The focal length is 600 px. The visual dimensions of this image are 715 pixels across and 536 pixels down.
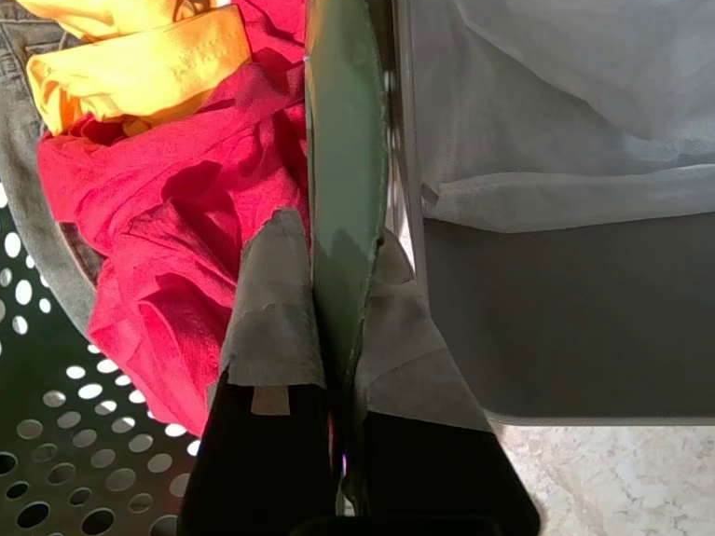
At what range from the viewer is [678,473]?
516mm

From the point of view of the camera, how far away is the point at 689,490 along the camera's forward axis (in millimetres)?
522

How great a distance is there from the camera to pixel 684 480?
0.52 m

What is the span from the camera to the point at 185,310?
0.25 metres

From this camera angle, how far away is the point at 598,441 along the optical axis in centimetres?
50.3
